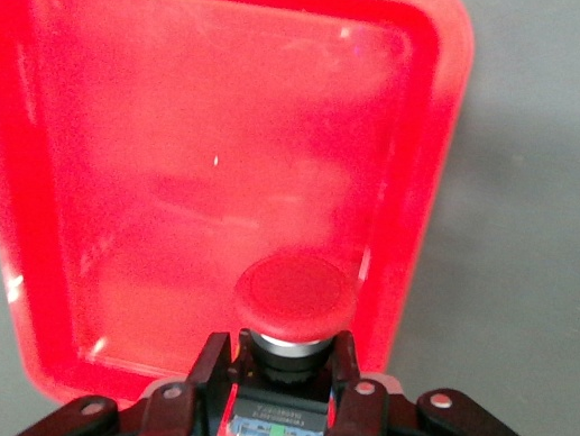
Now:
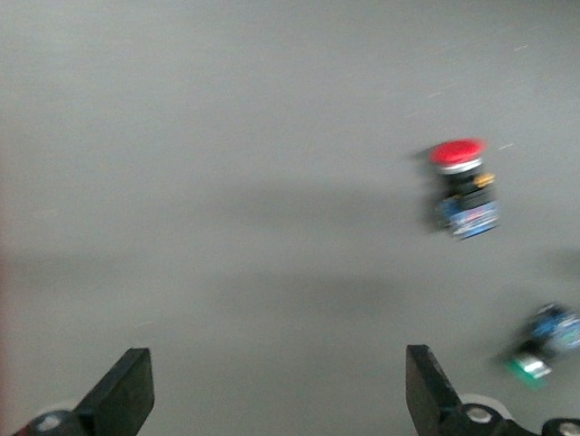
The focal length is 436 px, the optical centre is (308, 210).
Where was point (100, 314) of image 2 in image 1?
[526, 294]
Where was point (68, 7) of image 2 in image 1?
out of view
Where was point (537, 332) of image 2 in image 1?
out of view
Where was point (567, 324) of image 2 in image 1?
out of view
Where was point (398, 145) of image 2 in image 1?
out of view
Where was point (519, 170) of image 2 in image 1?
out of view
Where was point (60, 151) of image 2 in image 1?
[563, 80]
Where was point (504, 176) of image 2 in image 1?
out of view
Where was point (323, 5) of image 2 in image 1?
out of view
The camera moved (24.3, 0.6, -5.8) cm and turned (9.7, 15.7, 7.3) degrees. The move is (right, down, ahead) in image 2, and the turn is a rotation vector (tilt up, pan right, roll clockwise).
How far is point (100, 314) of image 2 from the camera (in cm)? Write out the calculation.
In image 1: (526, 294)
Lens distortion: small
With the camera's turn undone = (526, 294) rotated by (-9.7, -15.7, -7.3) degrees = (410, 342)
Shift in x = 410 - 100 = 310 px
Pixels from centre = 410 - 308 = 102 px
Depth = (focal length * move right - pixels from centre * move ahead) / shift = (436 * 24.3 - 102 * (-5.8)) / 310 = (10594.8 - (-591.6)) / 310 = 11186.4 / 310 = 36.1 cm
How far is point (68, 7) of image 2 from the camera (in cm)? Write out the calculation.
In image 1: out of view, so can't triangulate
Depth ~ 29.7 cm
